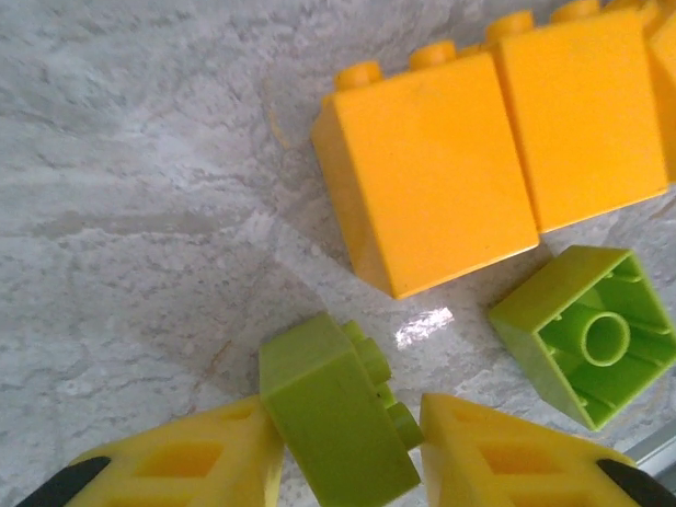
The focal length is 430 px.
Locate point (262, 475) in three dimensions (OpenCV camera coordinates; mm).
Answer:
(-13, 38, 72)

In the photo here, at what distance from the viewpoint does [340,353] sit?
0.254ft

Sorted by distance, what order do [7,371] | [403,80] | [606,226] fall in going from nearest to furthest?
[403,80], [7,371], [606,226]

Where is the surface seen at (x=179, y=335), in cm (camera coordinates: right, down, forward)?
(-3.8, 2.0, 10.2)

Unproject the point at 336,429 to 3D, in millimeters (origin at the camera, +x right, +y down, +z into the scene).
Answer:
(0, 32, 78)

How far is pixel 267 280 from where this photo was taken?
105 millimetres

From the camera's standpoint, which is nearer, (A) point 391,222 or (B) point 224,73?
(A) point 391,222

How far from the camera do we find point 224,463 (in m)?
0.062

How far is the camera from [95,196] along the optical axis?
96mm

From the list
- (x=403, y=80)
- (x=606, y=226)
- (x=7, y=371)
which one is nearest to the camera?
(x=403, y=80)

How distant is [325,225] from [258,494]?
6.1 cm

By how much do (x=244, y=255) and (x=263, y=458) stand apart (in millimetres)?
47

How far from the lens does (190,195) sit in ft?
0.329

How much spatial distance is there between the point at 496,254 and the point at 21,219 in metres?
0.101

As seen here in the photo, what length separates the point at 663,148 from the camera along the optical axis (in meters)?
0.095

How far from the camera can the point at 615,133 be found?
0.085 meters

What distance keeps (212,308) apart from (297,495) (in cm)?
5.4

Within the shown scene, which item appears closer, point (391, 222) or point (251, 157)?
point (391, 222)

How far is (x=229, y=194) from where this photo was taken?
10.2cm

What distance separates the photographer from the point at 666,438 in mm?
129

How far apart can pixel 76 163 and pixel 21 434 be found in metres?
0.062

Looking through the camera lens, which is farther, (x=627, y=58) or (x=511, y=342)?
(x=511, y=342)

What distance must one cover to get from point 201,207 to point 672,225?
0.445 ft
